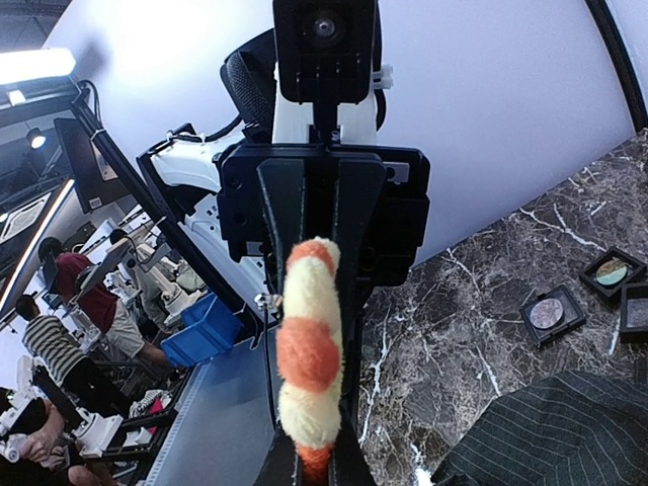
The camera is separated from the spot at column 300, row 36 by 11 centimetres.
The spot at column 355, row 238 has a depth from the camera of 12 centimetres.
Of the spot at column 508, row 161 and the spot at column 562, row 230, the camera is closer to the spot at column 562, row 230.
Along the camera's viewing axis, the spot at column 82, row 23 is 54 centimetres out.
